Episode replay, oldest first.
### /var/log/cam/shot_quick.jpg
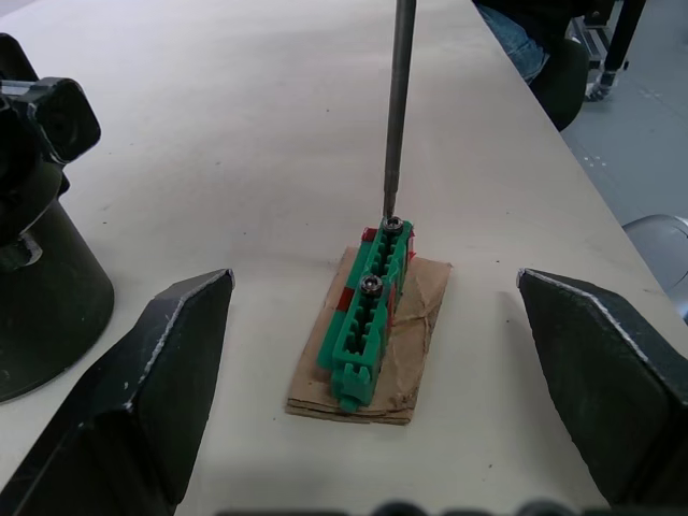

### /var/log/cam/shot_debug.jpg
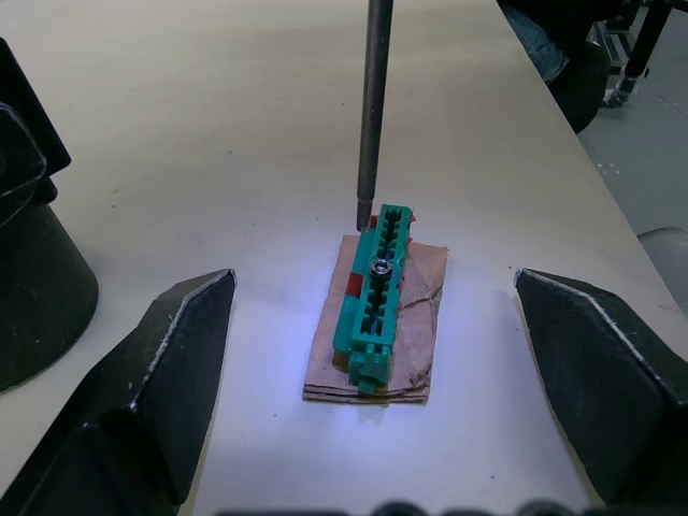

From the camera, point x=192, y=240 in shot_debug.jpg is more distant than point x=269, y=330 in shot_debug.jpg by 2.3 centimetres.
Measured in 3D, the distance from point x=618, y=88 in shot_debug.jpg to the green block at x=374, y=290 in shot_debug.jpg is 126.0 centimetres.
